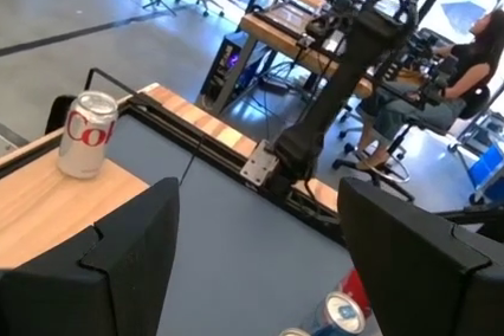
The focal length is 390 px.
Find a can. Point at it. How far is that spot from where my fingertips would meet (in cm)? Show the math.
Where the fingertips would meet: at (259, 195), depth ≈ 11.0 cm
Can: at (92, 114), depth ≈ 53.3 cm
Ahead = object depth − fingertip depth = 53.3 − 11.0 = 42.3 cm
Right of the fingertips ≈ -19.2 cm
Down from the fingertips ≈ -3.9 cm
Distance = √(ahead² + right² + down²) = √(42.3² + (-19.2)² + (-3.9)²) = 46.6 cm
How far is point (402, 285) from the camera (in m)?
0.075
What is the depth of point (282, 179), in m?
0.807
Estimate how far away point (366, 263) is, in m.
0.090
